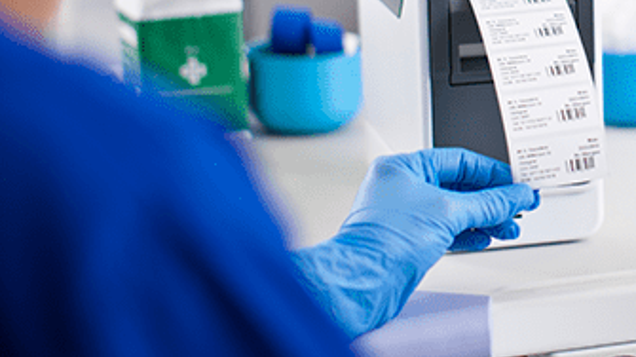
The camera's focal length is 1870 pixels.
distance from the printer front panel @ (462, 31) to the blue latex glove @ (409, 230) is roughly 12 cm
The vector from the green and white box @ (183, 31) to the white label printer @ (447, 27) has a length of 22 cm.
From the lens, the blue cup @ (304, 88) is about 116 cm away.
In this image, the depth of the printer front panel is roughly 97 cm.
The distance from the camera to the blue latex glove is 90 cm.
